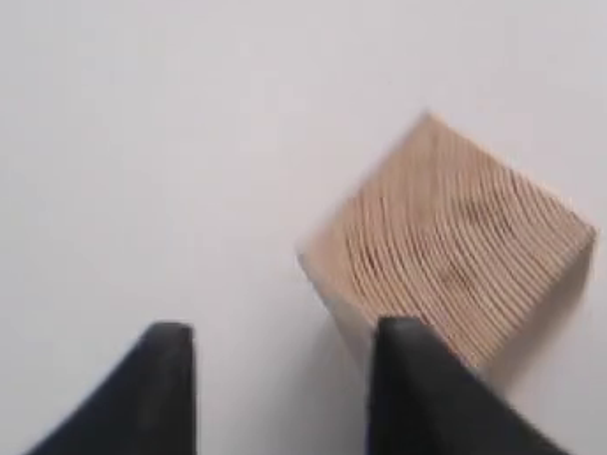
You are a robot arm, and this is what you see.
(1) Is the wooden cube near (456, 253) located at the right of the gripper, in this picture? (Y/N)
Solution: Y
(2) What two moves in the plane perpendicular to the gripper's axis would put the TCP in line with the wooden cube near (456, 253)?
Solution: Shift 6.5 cm to the right and 6.3 cm down.
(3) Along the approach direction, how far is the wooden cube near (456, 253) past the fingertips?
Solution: 19.0 cm ahead.
